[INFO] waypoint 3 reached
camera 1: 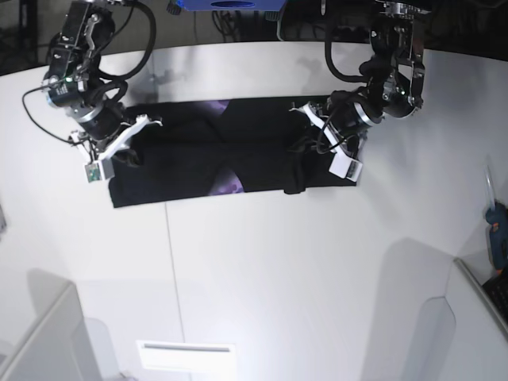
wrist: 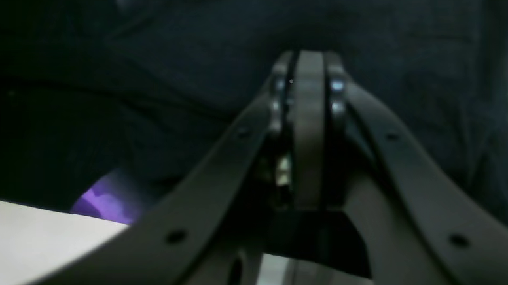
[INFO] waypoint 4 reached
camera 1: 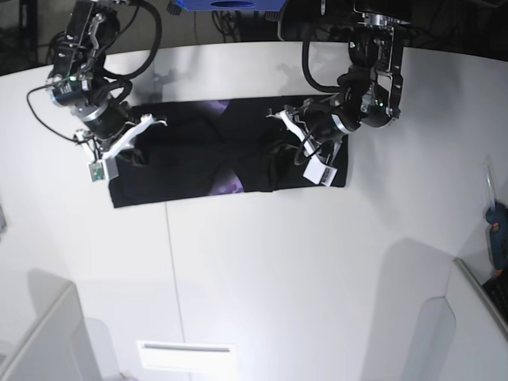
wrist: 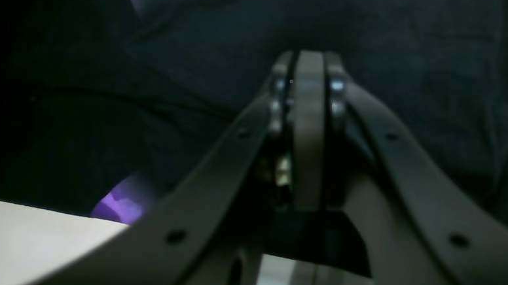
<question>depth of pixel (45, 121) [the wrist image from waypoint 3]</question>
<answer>Depth: 9.6 in.</answer>
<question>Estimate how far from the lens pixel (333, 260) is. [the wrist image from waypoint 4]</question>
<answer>About 7.7 in.</answer>
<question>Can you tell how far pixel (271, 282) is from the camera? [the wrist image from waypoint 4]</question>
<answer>Pixel (271, 282) sits about 8.3 in away.</answer>
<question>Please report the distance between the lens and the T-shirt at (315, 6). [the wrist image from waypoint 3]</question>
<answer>Depth: 7.4 in.</answer>
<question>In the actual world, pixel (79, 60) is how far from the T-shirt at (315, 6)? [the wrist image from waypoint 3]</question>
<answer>They're about 5.5 in apart.</answer>
